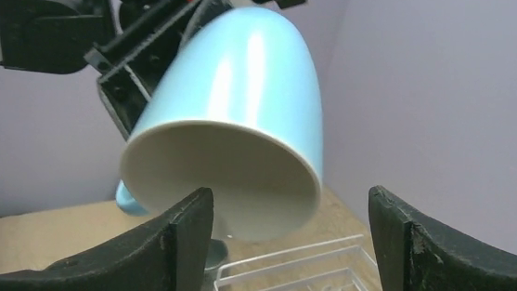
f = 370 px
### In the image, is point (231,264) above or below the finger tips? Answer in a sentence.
In the image, point (231,264) is below the finger tips.

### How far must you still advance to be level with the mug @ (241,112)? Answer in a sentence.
Moving straight along its axis, the tool tip reaches the level of the mug @ (241,112) after 9 mm.

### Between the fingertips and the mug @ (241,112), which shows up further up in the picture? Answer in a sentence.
The mug @ (241,112) is further up in the picture.

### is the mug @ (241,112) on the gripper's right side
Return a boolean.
false

